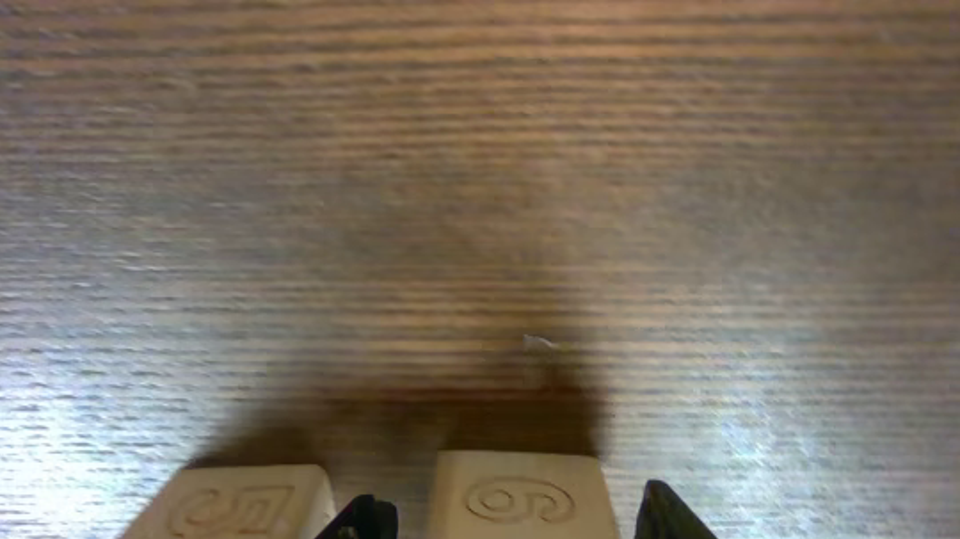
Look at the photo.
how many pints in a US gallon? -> There are 8 US pints in a US gallon.
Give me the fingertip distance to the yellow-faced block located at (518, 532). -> 15 mm
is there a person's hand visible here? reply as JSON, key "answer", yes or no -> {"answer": "no"}
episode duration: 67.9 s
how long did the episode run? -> 67.9 s
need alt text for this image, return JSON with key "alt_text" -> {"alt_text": "Wrist camera view of a brown wood-grain surface with two light engraved blocks and black gripper tips at the bottom edge"}
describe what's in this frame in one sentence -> Two pale blocks with engraved digit-like markings sit at the bottom edge of a dark brown wood-grain surface, with black gripper tips around one of them.
